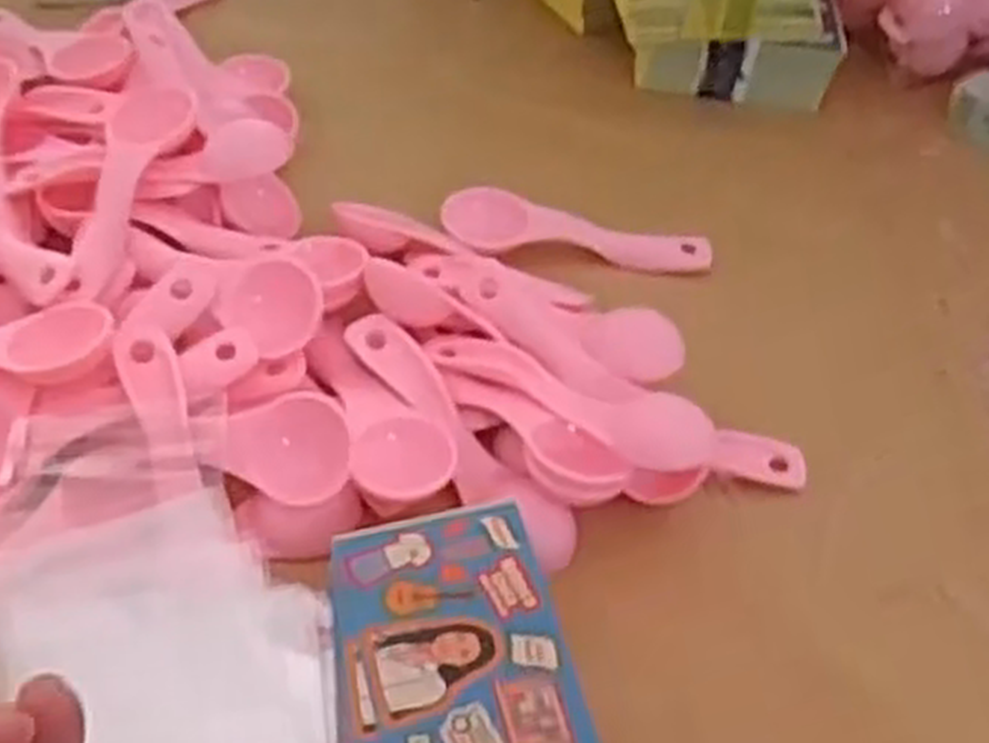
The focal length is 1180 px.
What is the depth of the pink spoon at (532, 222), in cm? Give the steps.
Opposite edges: (440, 208), (704, 271)
Real span parallel to the image plane ≈ 11.4 cm
Apparent span = √((704 - 440)² + (271 - 208)²) = 271 px
Distance = focal length × real span / apparent span = 1180 × 11.4 / 271 = 49.6 cm
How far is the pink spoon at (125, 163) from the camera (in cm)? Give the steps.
Opposite edges: (187, 91), (78, 298)
Real span parallel to the image plane ≈ 8.9 cm
Apparent span = √((187 - 78)² + (298 - 91)²) = 234 px
Distance = focal length × real span / apparent span = 1180 × 8.9 / 234 = 44.9 cm
